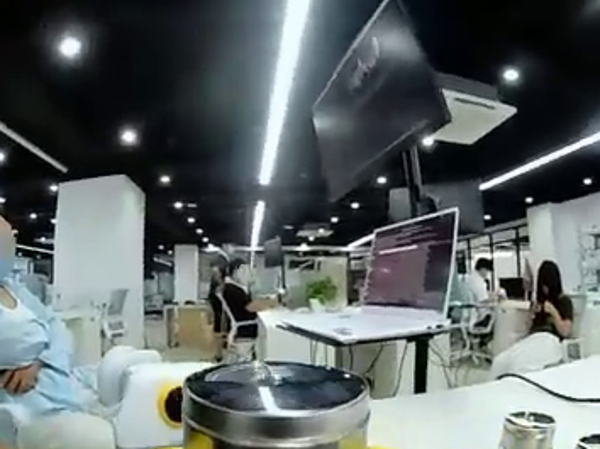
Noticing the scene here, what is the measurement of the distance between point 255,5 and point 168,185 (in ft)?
12.193

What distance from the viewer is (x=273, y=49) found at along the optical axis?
2.705 meters

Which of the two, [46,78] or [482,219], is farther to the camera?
[46,78]

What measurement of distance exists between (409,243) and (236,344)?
3137mm

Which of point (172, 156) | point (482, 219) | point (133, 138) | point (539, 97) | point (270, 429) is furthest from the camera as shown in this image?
point (172, 156)

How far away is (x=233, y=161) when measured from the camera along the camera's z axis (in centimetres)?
475.8

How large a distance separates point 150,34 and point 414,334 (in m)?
2.754

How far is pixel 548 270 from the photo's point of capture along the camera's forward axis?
2.140 metres

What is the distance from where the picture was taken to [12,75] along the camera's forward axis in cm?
223.3

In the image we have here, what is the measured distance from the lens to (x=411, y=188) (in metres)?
0.890

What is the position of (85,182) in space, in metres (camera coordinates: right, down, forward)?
(-3.031, -0.734, 4.473)

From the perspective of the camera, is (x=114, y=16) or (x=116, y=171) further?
(x=116, y=171)

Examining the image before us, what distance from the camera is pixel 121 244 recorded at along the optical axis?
435.2 cm

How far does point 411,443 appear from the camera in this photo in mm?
354

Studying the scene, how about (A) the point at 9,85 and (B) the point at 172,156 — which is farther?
(B) the point at 172,156

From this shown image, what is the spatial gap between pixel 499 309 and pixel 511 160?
6.967 feet

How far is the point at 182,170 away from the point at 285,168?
146.7 centimetres

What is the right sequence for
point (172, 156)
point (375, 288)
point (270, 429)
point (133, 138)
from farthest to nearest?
1. point (172, 156)
2. point (133, 138)
3. point (375, 288)
4. point (270, 429)

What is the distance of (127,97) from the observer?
10.125 ft

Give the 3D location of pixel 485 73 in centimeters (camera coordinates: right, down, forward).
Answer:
(169.4, -146.0, 277.7)

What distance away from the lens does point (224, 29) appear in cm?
241.1

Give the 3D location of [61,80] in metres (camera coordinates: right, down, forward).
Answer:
(-2.097, -1.443, 2.563)

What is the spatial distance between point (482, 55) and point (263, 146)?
2771 mm
